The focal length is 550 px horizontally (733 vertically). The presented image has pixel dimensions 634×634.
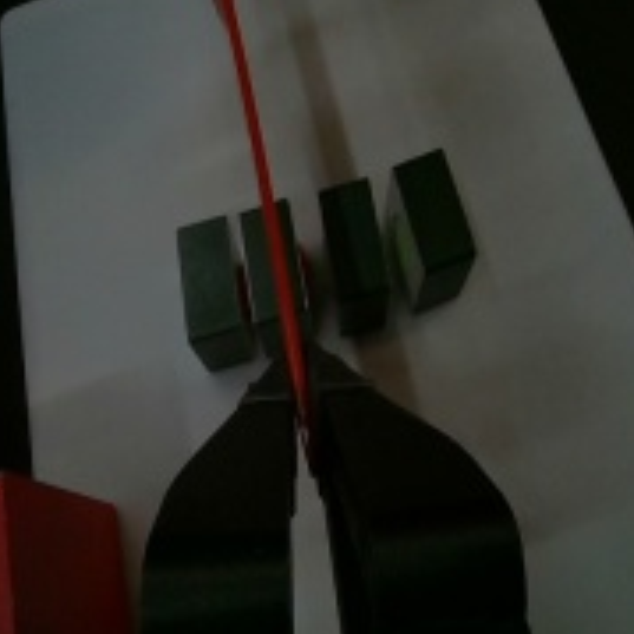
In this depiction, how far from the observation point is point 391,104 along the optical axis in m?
0.27

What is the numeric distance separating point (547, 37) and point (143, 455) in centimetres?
24.1

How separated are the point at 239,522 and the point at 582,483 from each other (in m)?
0.18

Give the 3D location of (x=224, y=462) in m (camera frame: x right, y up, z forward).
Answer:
(-0.015, -0.018, 0.090)

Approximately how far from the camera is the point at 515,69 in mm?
265

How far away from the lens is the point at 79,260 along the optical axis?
0.838 feet

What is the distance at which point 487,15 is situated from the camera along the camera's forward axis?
274 millimetres

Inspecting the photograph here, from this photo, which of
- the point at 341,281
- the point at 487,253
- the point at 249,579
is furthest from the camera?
the point at 487,253

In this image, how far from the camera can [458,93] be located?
0.26m

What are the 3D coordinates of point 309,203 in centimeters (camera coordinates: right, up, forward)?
(-0.4, 4.0, 25.4)

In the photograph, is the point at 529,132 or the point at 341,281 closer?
the point at 341,281

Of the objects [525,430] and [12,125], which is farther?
[12,125]

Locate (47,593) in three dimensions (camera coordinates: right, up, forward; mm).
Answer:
(-77, -59, 152)

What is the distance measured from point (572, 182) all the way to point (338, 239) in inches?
4.55

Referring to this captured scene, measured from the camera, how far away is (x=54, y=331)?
0.25m

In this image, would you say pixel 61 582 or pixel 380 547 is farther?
pixel 61 582

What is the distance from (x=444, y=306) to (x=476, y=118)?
74mm

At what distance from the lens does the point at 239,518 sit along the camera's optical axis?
3.04 inches

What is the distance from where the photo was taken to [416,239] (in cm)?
20.5

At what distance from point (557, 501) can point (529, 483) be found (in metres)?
0.01

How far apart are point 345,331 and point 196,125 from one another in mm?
113

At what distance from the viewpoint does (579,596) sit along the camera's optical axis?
0.673ft

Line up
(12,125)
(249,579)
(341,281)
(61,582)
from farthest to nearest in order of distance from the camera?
(12,125) > (341,281) > (61,582) > (249,579)
